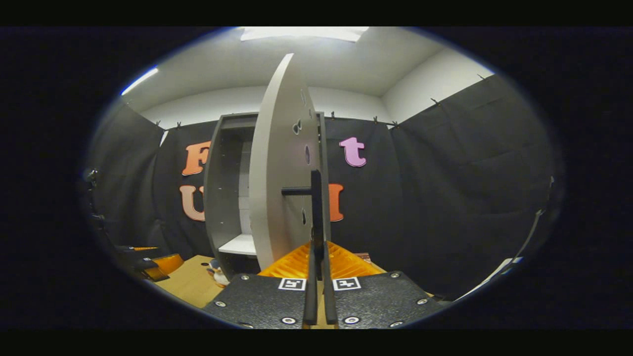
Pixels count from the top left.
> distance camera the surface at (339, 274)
Roughly 0.074 m from the viewpoint.
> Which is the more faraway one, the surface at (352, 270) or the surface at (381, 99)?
The surface at (381, 99) is the farther one.
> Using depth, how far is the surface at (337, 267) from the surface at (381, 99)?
Looks like 2.338 m.
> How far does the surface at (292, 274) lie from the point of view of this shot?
I'd say 0.074 m.
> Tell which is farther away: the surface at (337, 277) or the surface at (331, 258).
The surface at (331, 258) is the more distant one.
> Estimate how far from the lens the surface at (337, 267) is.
The surface at (337, 267) sits about 0.083 m away.
